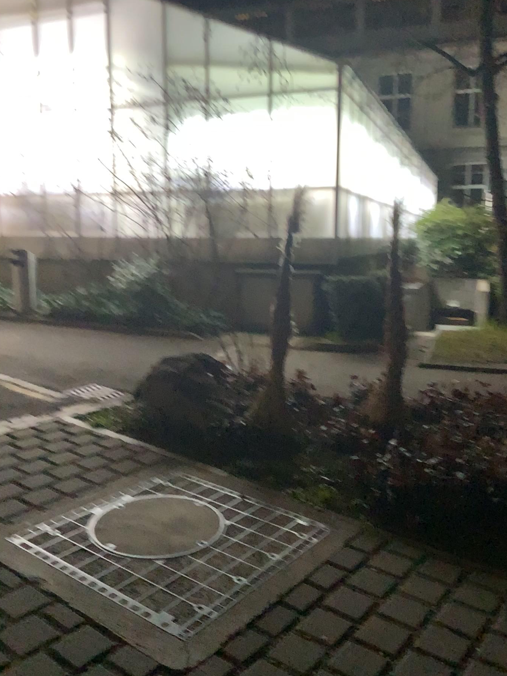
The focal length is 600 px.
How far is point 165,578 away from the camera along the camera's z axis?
8.48ft

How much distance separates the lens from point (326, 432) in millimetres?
4241

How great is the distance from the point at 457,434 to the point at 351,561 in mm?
994

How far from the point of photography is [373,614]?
2.41 metres

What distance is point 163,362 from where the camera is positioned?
4.65m

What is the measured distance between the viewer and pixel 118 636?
221 cm

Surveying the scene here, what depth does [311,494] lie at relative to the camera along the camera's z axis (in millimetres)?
3522

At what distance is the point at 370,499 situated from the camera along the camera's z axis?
3290 mm

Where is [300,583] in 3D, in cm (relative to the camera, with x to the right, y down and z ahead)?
(21, 107, 261)

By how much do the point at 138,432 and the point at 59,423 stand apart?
0.63 m

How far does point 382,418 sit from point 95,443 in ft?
6.67

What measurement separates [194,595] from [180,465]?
55.3 inches

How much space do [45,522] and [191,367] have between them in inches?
69.0

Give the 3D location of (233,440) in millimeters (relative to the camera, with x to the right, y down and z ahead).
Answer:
(-140, 719, 4192)

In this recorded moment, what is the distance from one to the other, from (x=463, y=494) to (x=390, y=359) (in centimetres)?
124

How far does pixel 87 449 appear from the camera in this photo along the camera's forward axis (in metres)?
4.04

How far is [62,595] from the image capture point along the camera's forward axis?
2439 millimetres

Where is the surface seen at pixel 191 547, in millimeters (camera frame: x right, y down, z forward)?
(-293, 990, 2843)
